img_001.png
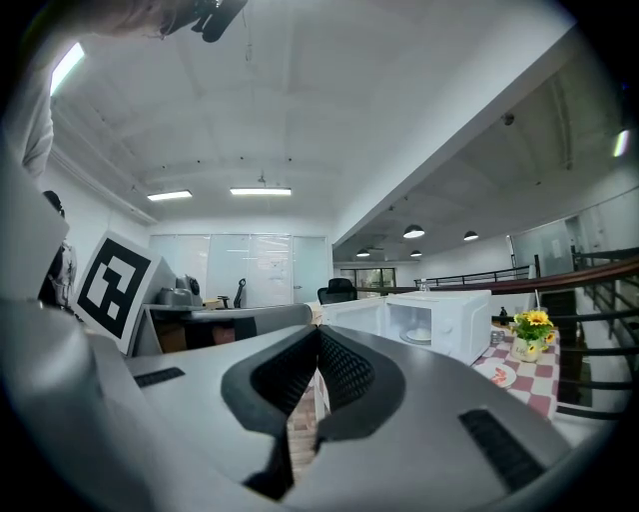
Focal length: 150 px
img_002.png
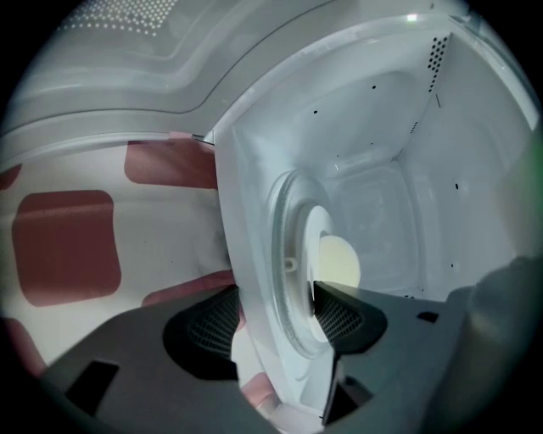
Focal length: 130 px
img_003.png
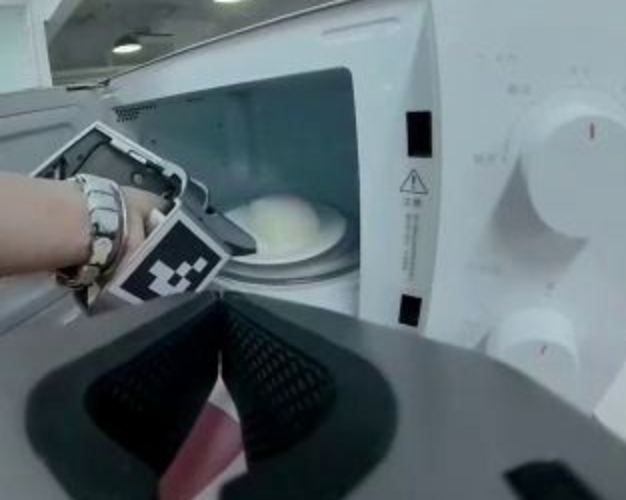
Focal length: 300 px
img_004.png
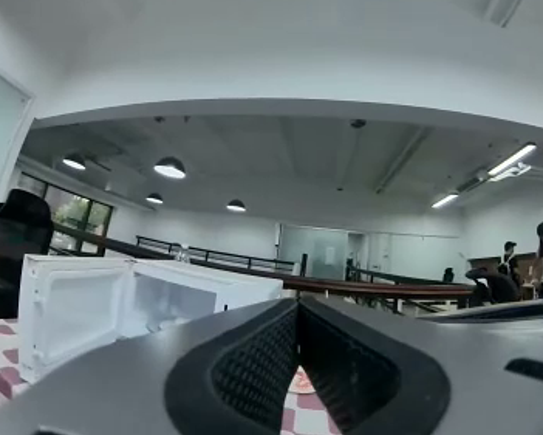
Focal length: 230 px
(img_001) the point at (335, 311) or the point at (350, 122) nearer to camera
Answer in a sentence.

Out of the point at (335, 311) and the point at (350, 122), closest to the camera is the point at (335, 311).

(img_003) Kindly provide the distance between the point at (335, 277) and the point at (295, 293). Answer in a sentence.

Going straight from the point at (335, 277) to the point at (295, 293) covers 0.04 m.

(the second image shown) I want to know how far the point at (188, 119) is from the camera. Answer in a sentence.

From the look of it, the point at (188, 119) is 0.07 m from the camera.

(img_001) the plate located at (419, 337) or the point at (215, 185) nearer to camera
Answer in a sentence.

Depth-wise, of the plate located at (419, 337) and the point at (215, 185), the nearer is the plate located at (419, 337).

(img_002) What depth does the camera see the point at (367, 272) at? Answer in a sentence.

The camera's distance to the point at (367, 272) comes out to 0.24 m.

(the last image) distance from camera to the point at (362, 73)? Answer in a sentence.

The camera's distance to the point at (362, 73) comes out to 1.37 m.

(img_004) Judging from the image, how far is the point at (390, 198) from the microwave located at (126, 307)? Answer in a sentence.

A string stretched from the point at (390, 198) to the microwave located at (126, 307) would measure 6.02 m.

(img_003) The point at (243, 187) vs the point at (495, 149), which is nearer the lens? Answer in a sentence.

Of the point at (243, 187) and the point at (495, 149), the camera is closer to the point at (495, 149).

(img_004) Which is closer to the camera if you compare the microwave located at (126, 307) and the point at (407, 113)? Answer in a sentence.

Of the microwave located at (126, 307) and the point at (407, 113), the camera is closer to the microwave located at (126, 307).

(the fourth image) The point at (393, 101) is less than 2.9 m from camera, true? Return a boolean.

True

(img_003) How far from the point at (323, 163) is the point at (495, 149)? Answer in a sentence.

In the real scene, the point at (495, 149) and the point at (323, 163) are separated by 0.38 m, point to point.

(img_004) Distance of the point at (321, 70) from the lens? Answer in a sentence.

The camera sees the point at (321, 70) at a depth of 1.45 m.

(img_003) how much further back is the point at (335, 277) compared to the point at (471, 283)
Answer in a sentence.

The depth of the point at (335, 277) exceeds that of the point at (471, 283) by 0.15 m.

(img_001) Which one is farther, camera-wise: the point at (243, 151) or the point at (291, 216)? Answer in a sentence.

Seen from the camera, of the point at (243, 151) and the point at (291, 216) the further one is the point at (291, 216).

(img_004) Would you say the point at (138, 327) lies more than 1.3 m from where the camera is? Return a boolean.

False

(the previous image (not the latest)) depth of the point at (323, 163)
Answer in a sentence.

The distance between the lens and the point at (323, 163) is 0.46 m.

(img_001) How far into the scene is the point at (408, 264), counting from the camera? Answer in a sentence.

Relative to the camera, the point at (408, 264) sits at a depth of 6.41 m.

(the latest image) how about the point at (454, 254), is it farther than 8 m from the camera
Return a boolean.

False

